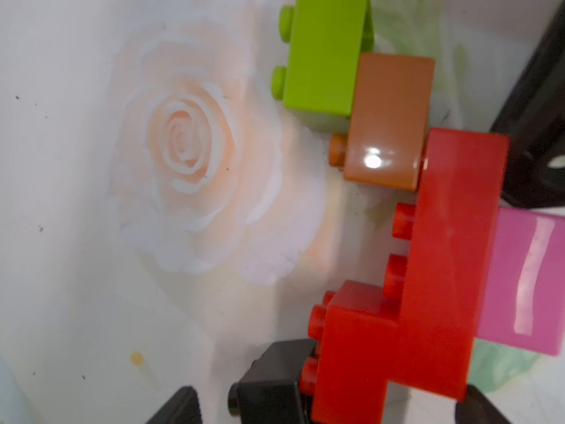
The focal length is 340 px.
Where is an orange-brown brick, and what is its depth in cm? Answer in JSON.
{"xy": [385, 124], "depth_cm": 9.1}
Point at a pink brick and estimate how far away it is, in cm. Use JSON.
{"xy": [529, 279], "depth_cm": 8.8}
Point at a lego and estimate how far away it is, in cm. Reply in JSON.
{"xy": [447, 264], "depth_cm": 8.9}
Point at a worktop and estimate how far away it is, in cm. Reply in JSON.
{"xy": [42, 186], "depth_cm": 15.2}
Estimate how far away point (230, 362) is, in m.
0.137
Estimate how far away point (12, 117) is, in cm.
15.3
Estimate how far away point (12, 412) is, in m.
0.161
